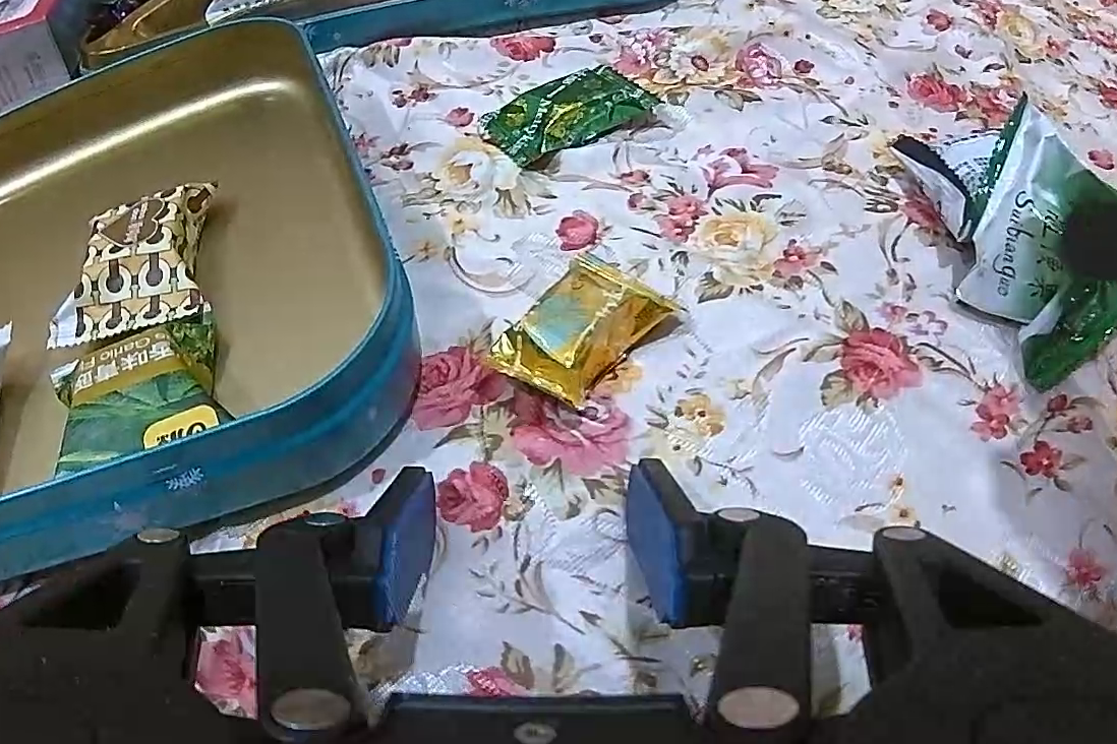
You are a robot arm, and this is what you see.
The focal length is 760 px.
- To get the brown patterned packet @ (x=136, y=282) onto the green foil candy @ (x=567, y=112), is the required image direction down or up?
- Up.
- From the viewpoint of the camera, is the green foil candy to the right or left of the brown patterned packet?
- Right.
